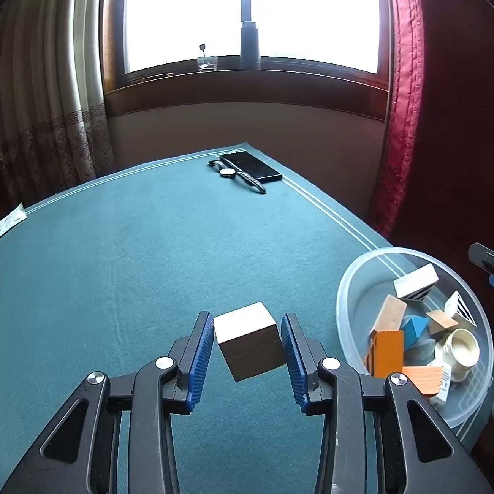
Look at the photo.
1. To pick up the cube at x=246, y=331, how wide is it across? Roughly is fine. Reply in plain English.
3 cm or so.
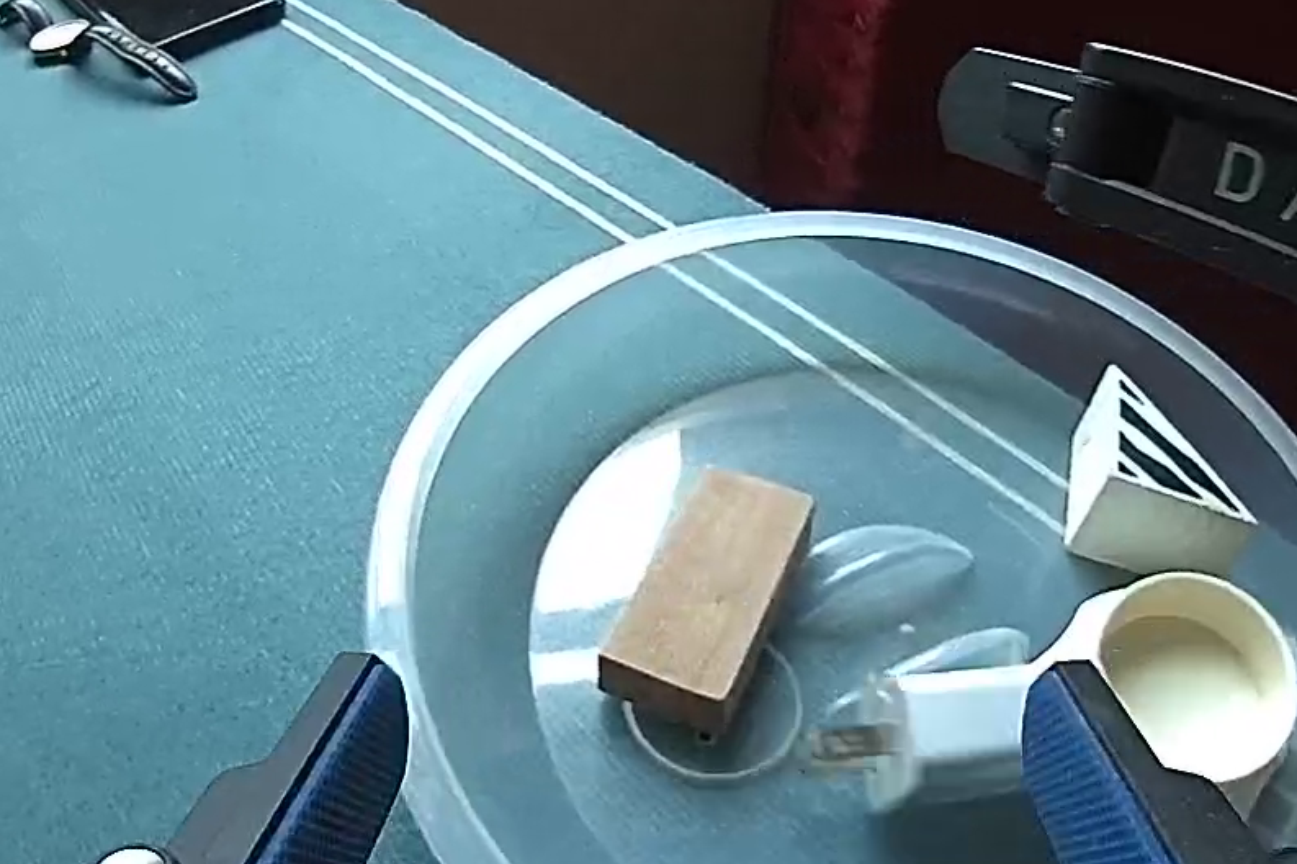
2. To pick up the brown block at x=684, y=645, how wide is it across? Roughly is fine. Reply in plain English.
3 cm or so.
